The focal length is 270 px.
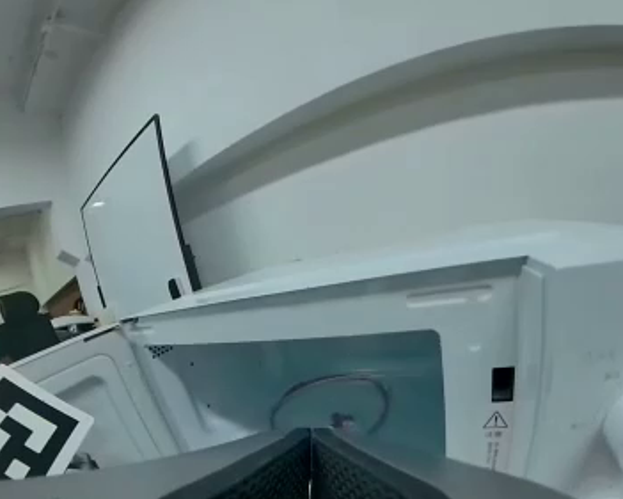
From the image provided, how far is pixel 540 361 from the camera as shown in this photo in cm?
8.3

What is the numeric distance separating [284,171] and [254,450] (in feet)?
3.605

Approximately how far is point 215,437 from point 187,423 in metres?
0.059

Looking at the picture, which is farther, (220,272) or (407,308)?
(220,272)

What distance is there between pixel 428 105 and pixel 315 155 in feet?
1.426

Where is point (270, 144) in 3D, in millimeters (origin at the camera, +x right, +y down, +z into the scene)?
(-167, -434, 1101)

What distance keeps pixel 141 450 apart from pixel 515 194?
101.2 centimetres

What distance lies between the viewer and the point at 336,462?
0.237 feet

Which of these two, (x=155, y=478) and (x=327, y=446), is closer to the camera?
(x=155, y=478)

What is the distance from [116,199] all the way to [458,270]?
1.624 meters

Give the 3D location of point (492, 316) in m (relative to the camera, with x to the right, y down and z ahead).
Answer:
(0.087, 0.029, 0.111)

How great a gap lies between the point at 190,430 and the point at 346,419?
200 millimetres

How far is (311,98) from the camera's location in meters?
0.842

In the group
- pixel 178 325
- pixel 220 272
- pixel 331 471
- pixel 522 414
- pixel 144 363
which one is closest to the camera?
pixel 331 471

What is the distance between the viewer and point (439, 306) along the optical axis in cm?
12.2

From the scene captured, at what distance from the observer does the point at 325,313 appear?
14.9cm

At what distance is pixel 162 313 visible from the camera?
0.714ft

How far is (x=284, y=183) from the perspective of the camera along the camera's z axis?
110.7 centimetres

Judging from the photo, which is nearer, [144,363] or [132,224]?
[144,363]

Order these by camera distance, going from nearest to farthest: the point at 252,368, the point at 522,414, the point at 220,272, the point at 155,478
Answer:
the point at 155,478 → the point at 522,414 → the point at 252,368 → the point at 220,272

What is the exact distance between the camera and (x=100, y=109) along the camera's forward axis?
161.6 centimetres

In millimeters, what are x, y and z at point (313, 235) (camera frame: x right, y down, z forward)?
(7, -57, 1070)

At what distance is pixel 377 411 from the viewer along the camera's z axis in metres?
0.313
